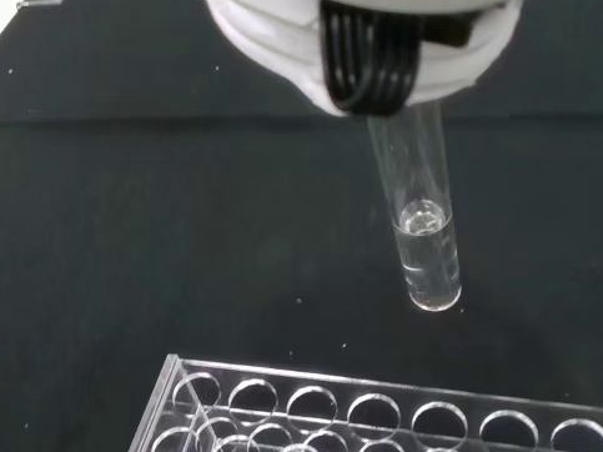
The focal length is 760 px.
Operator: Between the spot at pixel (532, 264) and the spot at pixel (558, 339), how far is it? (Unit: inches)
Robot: Estimated: 1.9 in.
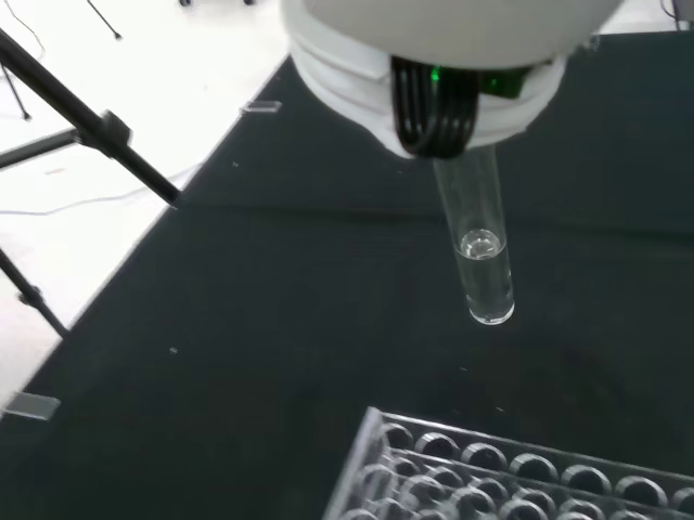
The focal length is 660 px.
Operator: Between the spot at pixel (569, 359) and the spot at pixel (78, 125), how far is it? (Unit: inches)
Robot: Estimated: 19.4 in.
